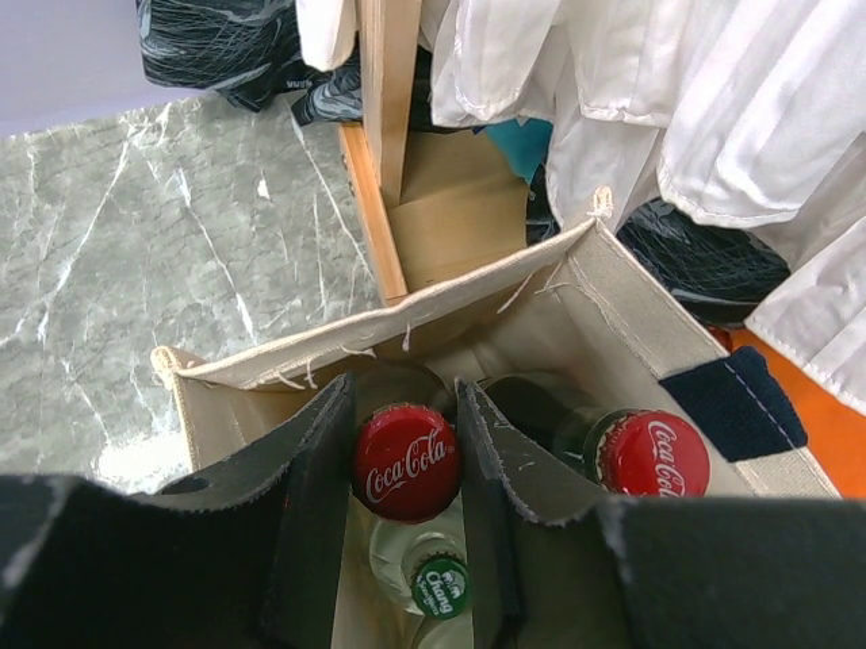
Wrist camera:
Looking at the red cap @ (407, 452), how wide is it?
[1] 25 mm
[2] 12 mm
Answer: [1] 25 mm
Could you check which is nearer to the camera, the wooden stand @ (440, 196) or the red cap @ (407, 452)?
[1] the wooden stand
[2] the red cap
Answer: [2] the red cap
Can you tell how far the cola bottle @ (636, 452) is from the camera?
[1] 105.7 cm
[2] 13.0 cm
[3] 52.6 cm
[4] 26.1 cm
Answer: [2] 13.0 cm
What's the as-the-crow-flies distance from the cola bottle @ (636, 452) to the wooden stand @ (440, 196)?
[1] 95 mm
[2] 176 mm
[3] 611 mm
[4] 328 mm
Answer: [4] 328 mm
